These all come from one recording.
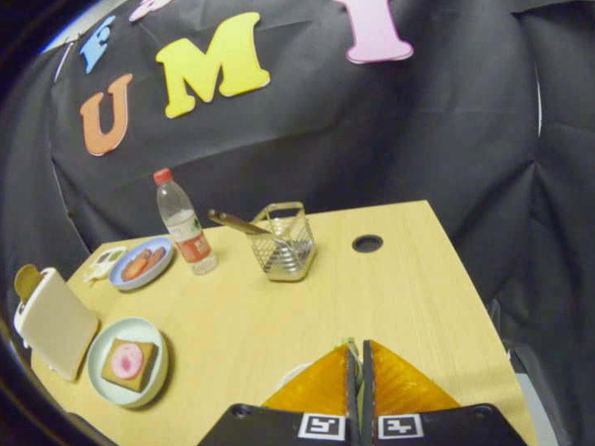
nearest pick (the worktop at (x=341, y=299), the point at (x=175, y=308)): The worktop at (x=341, y=299).
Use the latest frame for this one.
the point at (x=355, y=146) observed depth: 659 mm.
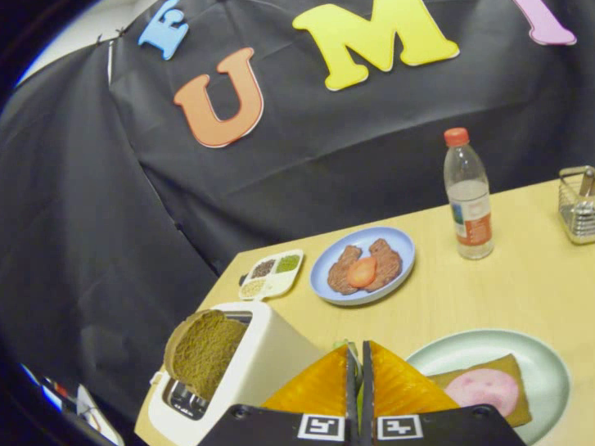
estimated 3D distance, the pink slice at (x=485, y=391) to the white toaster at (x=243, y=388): 228 mm.
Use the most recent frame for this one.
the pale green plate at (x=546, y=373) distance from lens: 129 mm.
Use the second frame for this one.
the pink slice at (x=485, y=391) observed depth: 155 mm.
